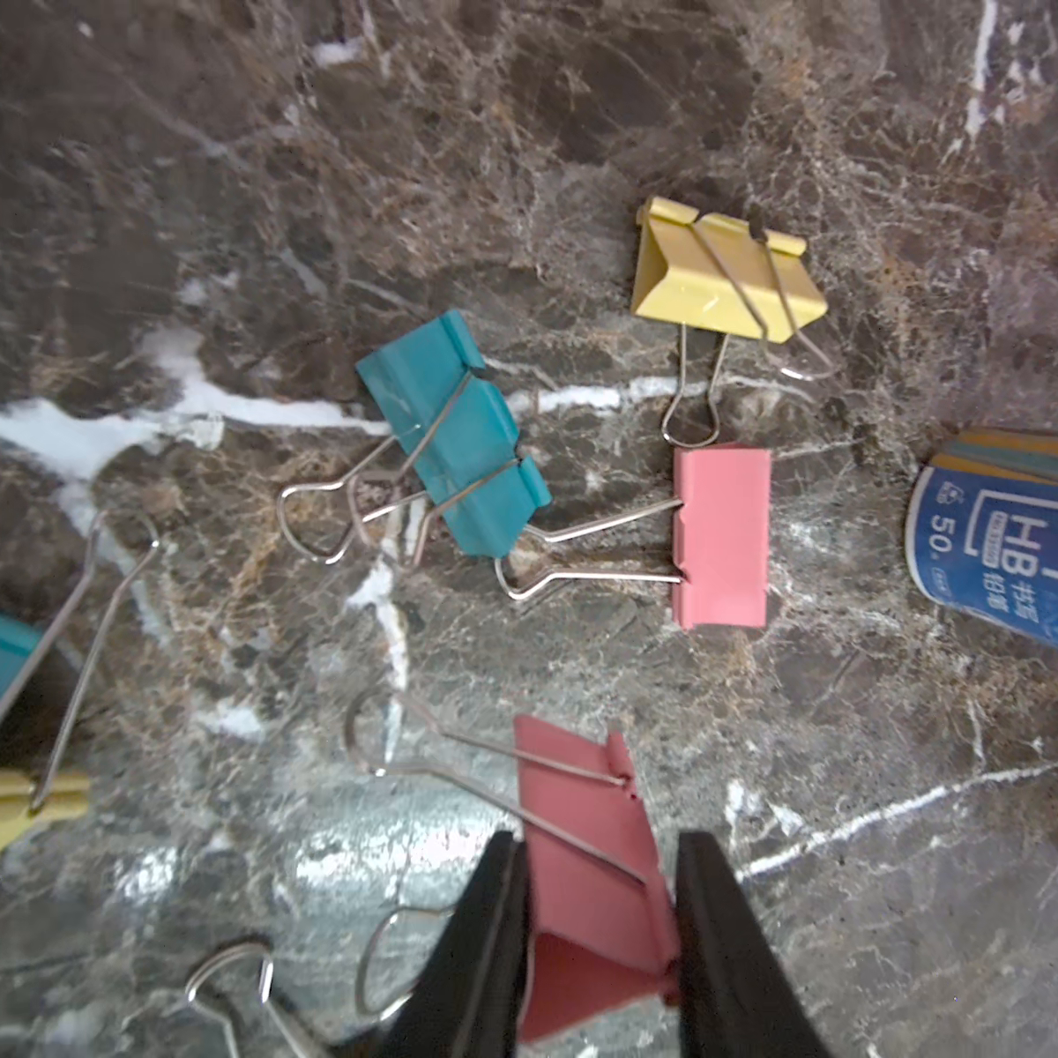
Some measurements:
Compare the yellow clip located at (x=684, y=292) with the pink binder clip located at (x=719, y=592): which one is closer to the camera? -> The yellow clip
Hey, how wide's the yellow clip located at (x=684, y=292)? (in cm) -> 3.0 cm
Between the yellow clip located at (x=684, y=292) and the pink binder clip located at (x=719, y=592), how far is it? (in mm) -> 81 mm
